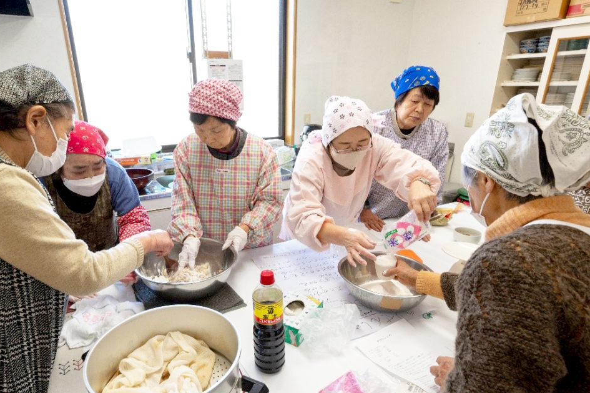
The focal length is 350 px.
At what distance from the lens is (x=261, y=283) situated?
812mm

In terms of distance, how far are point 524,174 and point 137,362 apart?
0.93 meters

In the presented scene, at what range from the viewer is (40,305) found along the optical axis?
2.59 feet

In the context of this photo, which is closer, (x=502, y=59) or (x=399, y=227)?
(x=399, y=227)

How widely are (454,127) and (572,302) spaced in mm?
3789

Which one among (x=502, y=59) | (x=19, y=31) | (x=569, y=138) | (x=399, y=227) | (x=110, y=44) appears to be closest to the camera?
(x=569, y=138)

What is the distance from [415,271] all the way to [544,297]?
0.60 meters

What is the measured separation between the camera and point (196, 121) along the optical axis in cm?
144

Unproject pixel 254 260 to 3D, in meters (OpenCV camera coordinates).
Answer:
(-0.18, 0.28, 1.46)

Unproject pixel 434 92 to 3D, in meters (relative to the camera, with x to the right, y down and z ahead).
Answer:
(0.80, -0.60, 2.12)

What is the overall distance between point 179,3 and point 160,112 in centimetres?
97

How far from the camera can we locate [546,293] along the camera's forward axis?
1.89 ft

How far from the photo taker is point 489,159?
82cm

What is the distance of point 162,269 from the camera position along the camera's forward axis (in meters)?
1.32

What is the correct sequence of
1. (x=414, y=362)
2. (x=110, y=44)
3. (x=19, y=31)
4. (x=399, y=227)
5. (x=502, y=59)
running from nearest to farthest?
1. (x=414, y=362)
2. (x=399, y=227)
3. (x=19, y=31)
4. (x=110, y=44)
5. (x=502, y=59)

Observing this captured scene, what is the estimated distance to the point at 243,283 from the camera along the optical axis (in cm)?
128

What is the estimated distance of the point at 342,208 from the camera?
171 centimetres

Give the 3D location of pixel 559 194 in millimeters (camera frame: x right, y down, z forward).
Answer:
(563, -1, 796)

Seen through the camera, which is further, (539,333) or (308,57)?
(308,57)

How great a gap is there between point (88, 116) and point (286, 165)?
1.84 meters

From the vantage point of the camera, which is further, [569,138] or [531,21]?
[531,21]

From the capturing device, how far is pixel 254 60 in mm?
3656

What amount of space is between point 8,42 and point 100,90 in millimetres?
708
